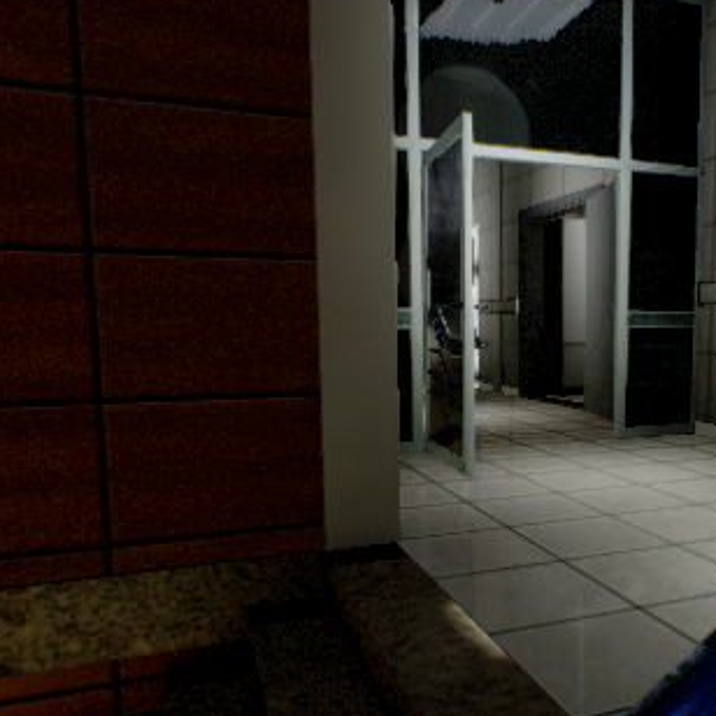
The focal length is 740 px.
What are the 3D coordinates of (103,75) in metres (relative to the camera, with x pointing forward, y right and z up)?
(2.71, -0.78, 0.90)

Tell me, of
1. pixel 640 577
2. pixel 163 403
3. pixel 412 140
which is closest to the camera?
pixel 640 577

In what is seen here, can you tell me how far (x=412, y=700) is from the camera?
5.46ft

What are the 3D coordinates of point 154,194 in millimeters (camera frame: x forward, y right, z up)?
(2751, -648, 539)

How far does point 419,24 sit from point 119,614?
3.94 m

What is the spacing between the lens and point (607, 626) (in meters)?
1.97

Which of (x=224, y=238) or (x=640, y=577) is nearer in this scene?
(x=640, y=577)

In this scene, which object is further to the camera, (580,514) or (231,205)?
(580,514)

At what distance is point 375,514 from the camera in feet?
9.56

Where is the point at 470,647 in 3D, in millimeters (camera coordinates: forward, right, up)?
(1910, 303, -773)

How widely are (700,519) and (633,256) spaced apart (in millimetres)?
2811

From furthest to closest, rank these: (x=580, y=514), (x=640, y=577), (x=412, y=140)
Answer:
(x=412, y=140) > (x=580, y=514) > (x=640, y=577)

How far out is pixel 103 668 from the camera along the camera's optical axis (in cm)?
276

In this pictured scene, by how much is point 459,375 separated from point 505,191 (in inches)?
214

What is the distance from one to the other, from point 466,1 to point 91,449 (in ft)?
12.6

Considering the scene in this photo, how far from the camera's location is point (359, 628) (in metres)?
2.32

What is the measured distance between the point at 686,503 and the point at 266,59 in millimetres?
2595

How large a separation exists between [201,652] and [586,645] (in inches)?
60.8

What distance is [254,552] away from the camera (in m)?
2.86

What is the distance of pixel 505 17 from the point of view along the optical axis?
507cm

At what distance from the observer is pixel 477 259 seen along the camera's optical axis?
32.8ft

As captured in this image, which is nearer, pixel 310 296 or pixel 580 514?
pixel 310 296

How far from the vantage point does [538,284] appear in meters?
8.54
